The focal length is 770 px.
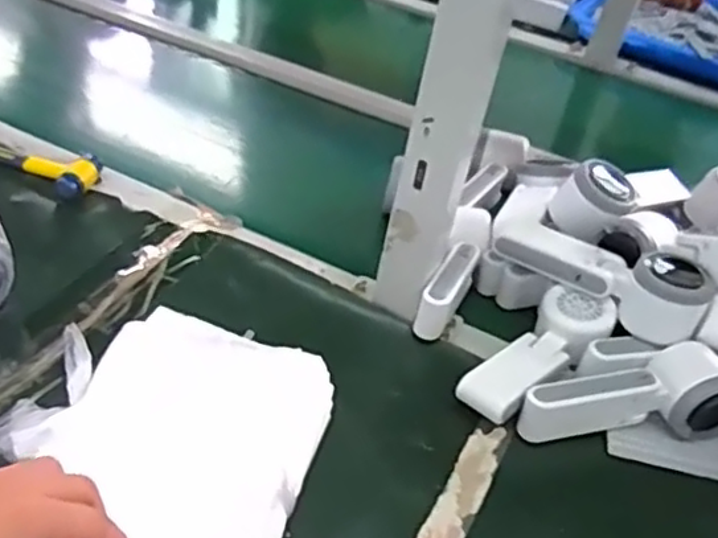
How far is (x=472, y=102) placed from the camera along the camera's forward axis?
53.3 centimetres

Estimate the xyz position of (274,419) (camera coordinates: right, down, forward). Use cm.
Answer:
(-5.9, 10.3, 51.1)

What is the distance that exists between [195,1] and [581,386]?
1224mm

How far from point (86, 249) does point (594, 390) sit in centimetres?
43.7

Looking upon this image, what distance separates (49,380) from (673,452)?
46.2 centimetres

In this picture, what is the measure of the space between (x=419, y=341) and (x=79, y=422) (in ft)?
0.929

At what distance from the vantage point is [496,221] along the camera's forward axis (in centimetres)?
70.1

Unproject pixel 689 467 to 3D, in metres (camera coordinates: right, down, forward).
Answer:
(0.239, 0.148, 0.583)

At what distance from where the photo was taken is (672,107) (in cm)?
118.0

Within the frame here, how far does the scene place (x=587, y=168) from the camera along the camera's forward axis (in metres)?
0.707

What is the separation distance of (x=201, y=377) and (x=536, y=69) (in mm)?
873

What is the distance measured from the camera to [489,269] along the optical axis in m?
0.700

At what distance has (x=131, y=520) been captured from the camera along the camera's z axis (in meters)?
0.425

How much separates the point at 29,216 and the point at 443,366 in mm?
398

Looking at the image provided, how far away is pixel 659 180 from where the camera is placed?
30.45 inches

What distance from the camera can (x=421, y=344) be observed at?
2.067ft

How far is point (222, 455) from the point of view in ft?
1.576

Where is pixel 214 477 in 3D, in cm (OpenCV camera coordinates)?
(-9.1, 13.1, 46.6)
